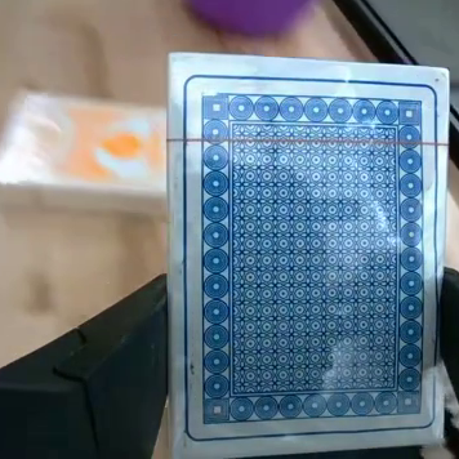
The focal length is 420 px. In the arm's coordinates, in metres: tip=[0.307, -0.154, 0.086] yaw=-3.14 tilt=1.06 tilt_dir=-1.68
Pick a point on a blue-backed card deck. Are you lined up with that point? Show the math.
Blue-backed card deck: at (307, 137)
Where the gripper would land if lowered vertically: (310, 294)
Gap right in the picture ≈ -0.008 m
Gap up in the picture ≈ 0.022 m
Picture right, in the arm's axes = (cos(yaw), sin(yaw)) = (cos(-3.14), sin(-3.14)) = (-1.000, -0.002)
Picture up, in the arm's axes = (-sin(yaw), cos(yaw)) = (0.002, -1.000)
Move = gap right × picture right + gap up × picture up = -0.008 × (-1.000, -0.002) + 0.022 × (0.002, -1.000) = (0.008, -0.022) m
Goal = tip + move = (0.307, -0.154) + (0.008, -0.022) = (0.315, -0.176) m
Length of the move = √(0.008² + (-0.022)²) = 0.023 m
Lined up (within 0.02 m)? 0.023 ≥ 0.02, so no
